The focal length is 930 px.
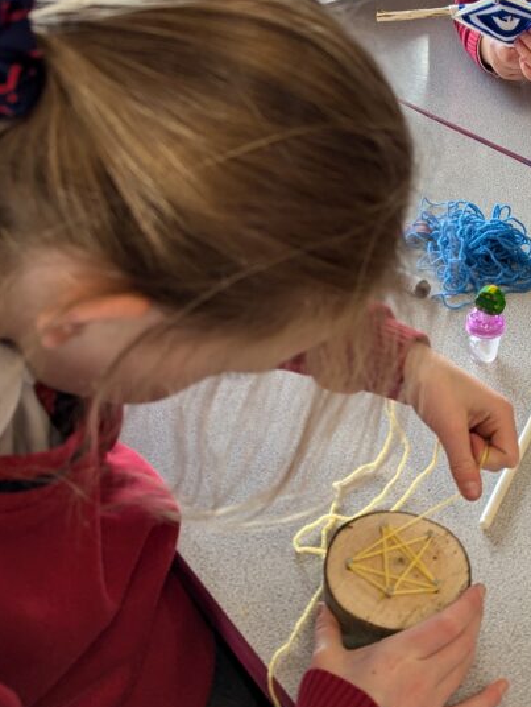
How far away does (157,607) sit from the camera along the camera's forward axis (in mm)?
748

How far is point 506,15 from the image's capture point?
1.28 metres

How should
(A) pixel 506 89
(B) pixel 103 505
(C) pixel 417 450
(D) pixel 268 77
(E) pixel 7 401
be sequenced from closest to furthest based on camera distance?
(D) pixel 268 77, (E) pixel 7 401, (B) pixel 103 505, (C) pixel 417 450, (A) pixel 506 89

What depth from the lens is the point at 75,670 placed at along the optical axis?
0.68 m

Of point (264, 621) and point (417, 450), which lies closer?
point (264, 621)

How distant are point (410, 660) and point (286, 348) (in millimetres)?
233

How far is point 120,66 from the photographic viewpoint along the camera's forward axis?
1.46 feet

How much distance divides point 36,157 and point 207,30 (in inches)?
4.1

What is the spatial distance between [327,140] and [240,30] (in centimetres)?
7

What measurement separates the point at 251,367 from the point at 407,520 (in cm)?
23

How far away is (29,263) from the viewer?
1.58ft

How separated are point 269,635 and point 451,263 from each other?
1.57 feet

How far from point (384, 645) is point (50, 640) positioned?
8.5 inches

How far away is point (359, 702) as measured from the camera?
61 cm

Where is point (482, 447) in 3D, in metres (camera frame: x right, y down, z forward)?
(0.18, 0.08, 0.78)

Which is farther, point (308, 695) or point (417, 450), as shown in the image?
point (417, 450)

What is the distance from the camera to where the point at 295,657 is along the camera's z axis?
0.67m

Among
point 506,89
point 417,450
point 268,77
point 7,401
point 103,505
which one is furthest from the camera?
point 506,89

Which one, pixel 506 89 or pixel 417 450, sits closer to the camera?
pixel 417 450

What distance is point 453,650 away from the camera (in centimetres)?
63

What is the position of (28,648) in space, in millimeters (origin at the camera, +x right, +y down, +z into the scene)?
(-145, 180, 606)

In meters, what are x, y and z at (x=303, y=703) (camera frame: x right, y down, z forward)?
(0.03, 0.23, 0.63)

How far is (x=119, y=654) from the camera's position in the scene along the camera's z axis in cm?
70
